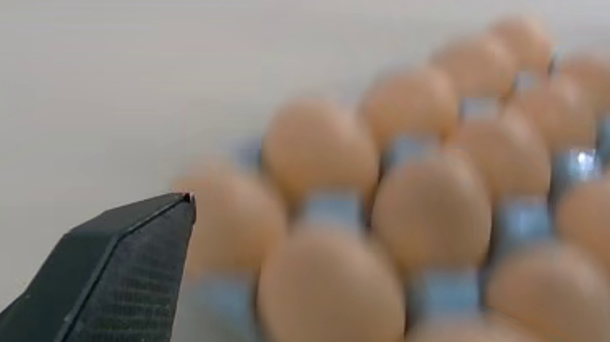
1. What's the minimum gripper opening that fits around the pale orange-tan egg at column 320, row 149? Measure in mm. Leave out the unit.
43
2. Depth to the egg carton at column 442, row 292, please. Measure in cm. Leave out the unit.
20.5
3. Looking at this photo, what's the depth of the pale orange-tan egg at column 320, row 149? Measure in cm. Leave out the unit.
23.2
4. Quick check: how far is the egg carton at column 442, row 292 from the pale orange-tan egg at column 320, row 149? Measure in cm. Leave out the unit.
6.8
